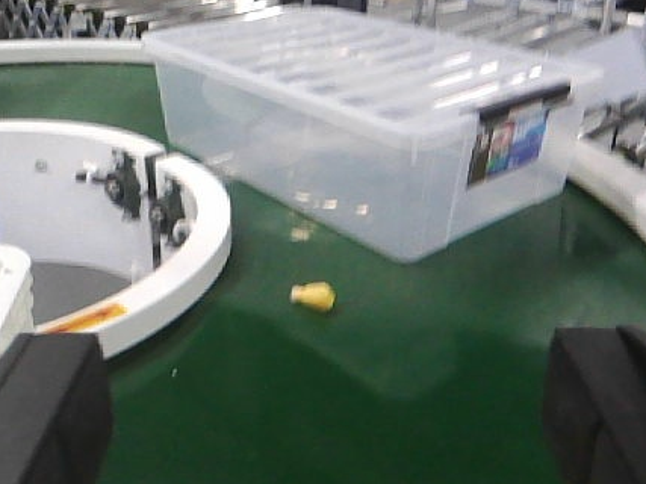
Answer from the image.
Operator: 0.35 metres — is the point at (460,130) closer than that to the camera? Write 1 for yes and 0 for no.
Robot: 0
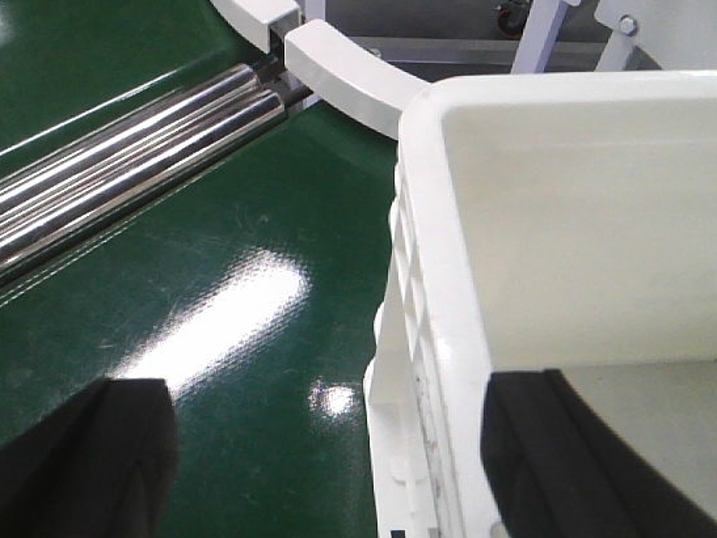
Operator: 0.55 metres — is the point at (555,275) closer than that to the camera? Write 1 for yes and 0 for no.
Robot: 1
